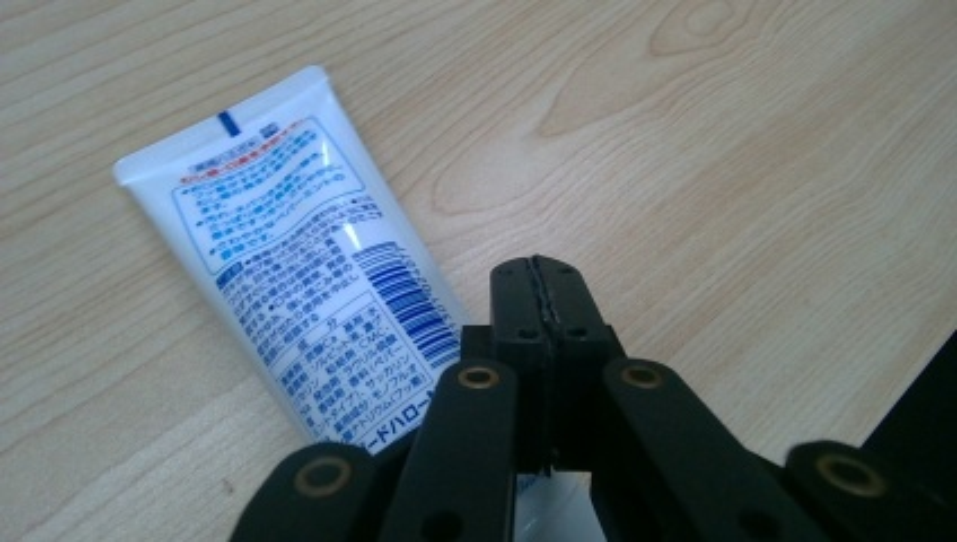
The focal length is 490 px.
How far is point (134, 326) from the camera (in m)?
0.122
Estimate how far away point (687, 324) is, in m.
0.142
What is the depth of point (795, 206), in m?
0.160
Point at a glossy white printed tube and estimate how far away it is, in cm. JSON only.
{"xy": [260, 190], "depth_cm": 12.6}
